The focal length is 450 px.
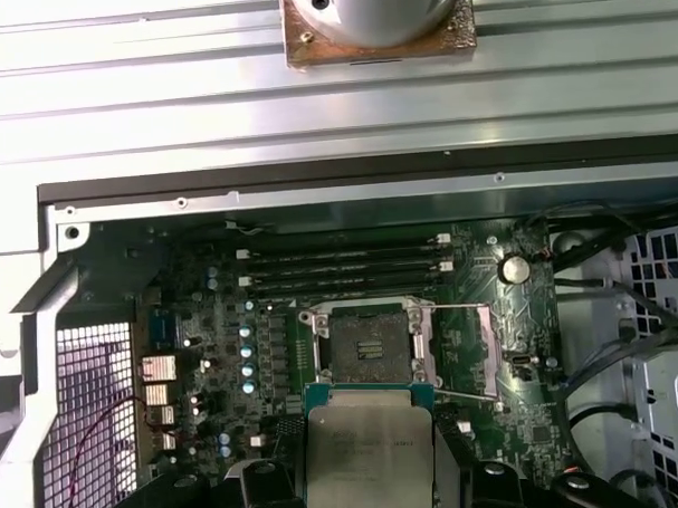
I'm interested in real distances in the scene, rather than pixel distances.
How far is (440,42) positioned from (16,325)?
0.348m

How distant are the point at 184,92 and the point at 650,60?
38.5cm

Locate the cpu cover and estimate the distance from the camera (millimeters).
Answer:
[490,366], 327 millimeters

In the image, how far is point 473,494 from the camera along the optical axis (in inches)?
3.86

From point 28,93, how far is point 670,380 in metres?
0.512

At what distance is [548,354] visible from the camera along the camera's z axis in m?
0.327

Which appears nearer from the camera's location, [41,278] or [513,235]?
[41,278]

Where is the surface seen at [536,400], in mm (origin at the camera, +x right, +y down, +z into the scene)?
(147, 109, 325)

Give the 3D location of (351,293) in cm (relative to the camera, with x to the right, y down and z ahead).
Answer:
(0.9, 2.9, 33.4)

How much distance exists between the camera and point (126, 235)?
248 millimetres

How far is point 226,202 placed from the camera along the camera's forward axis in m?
0.192

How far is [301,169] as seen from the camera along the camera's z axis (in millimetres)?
191

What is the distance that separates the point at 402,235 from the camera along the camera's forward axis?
0.336 m

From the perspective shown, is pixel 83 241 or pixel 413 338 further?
pixel 413 338

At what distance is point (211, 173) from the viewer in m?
0.192

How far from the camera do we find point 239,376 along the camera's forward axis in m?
0.331

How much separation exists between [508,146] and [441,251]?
141mm

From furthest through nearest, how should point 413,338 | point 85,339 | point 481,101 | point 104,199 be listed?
1. point 481,101
2. point 413,338
3. point 85,339
4. point 104,199
